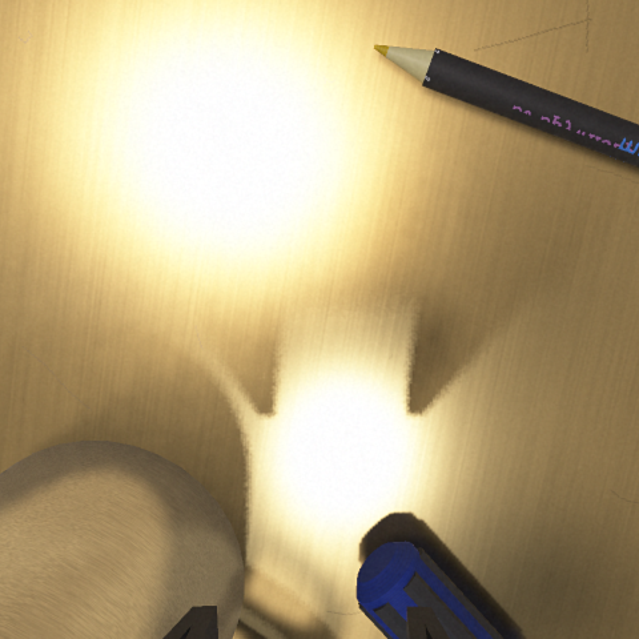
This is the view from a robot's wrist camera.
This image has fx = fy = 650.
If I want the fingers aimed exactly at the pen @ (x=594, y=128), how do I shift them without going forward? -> right: 6 cm, up: 8 cm
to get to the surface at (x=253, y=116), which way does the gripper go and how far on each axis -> left: 2 cm, up: 9 cm, forward: 5 cm
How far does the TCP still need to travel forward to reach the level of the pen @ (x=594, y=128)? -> around 5 cm
